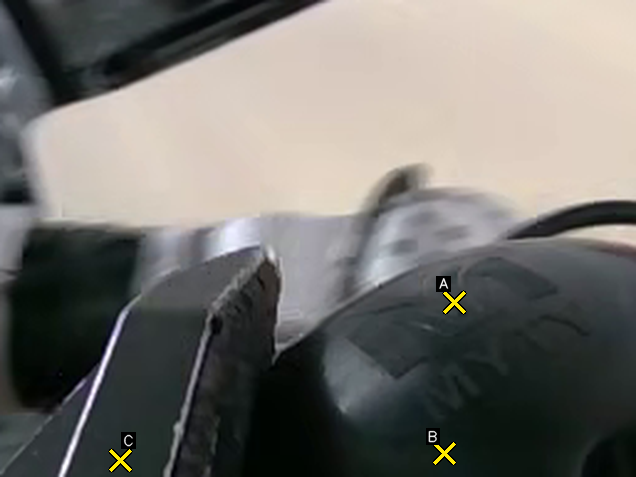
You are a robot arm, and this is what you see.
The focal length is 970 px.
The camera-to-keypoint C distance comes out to 6 cm.
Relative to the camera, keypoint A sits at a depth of 8 cm.
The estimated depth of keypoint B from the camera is 7 cm.
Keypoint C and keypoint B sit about 2 cm from each other.
